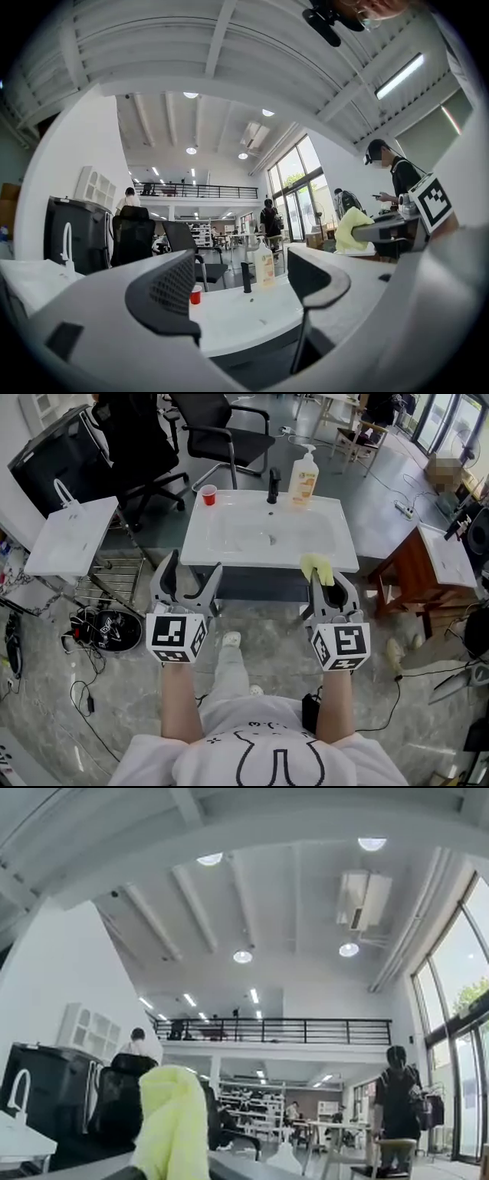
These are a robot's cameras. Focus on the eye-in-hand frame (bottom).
Tell me the distance between the camera and the cloth at [171, 1150].
A) 24 cm B) 13 cm C) 7 cm D) 4 cm
Answer: C) 7 cm
For my depth test, please say which of the spot at [66, 966] and the spot at [334, 1134] is the farther object.
A) the spot at [334, 1134] B) the spot at [66, 966]
Answer: B) the spot at [66, 966]
Give the depth of the spot at [67, 910] relative to the camera.
A) 55 cm B) 163 cm C) 79 cm D) 114 cm
Answer: B) 163 cm
Now find how far the cloth at [171, 1150] is from the spot at [64, 1039].
A) 476 cm B) 299 cm
Answer: B) 299 cm
